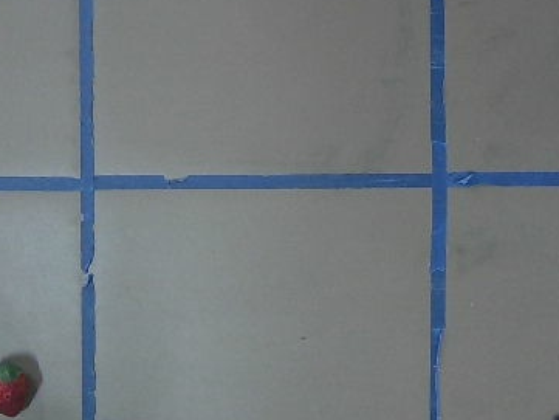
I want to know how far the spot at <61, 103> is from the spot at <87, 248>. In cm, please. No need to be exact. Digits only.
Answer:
10
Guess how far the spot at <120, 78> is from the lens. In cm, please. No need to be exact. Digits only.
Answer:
50
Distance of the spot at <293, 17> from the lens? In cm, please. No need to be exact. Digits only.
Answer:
49
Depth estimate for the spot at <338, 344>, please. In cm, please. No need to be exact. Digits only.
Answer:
50
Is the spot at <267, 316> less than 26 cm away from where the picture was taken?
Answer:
No.
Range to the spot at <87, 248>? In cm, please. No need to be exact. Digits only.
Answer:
51
